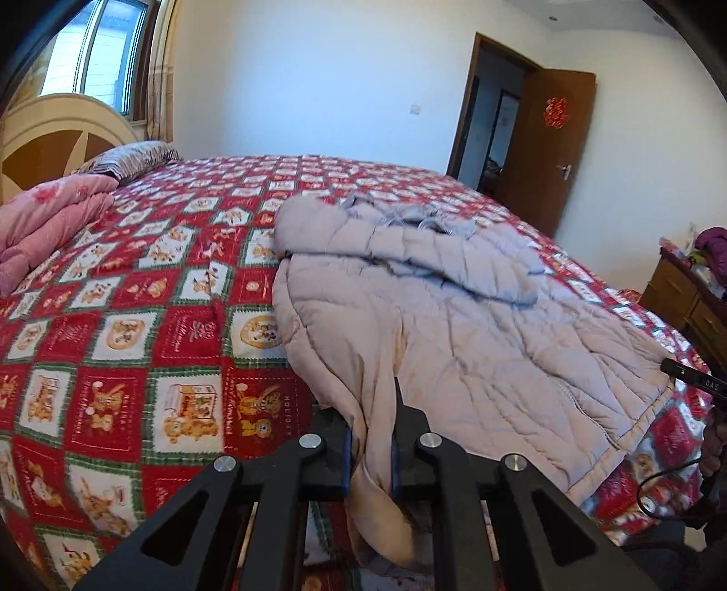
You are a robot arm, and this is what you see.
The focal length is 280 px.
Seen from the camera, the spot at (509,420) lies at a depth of 6.9 inches.
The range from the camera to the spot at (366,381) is 4.0 inches.
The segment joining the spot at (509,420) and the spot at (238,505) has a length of 7.4 inches.
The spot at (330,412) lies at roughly 3.8 inches from the camera.
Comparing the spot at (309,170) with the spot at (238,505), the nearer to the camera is the spot at (238,505).
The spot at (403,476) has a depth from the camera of 2.6 inches.
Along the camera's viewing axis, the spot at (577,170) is 66.5 inches out.
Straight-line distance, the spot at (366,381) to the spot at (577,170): 108.4 inches.
